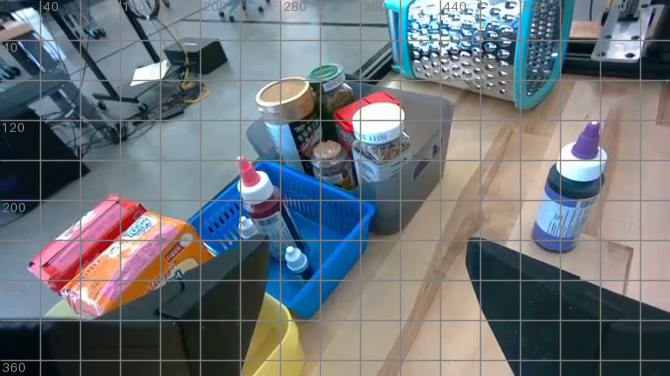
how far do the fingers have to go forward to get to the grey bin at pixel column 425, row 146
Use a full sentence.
In the pointing direction, the distance still to close between the jaws and the grey bin at pixel column 425, row 146 is 20.2 cm.
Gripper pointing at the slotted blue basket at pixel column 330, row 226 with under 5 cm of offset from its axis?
no
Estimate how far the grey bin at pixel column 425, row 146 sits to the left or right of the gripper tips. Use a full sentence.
In the left-right direction, the grey bin at pixel column 425, row 146 is displaced from the claw by 6.7 cm right.
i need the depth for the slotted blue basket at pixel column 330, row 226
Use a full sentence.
The slotted blue basket at pixel column 330, row 226 sits 35.0 cm from the camera.
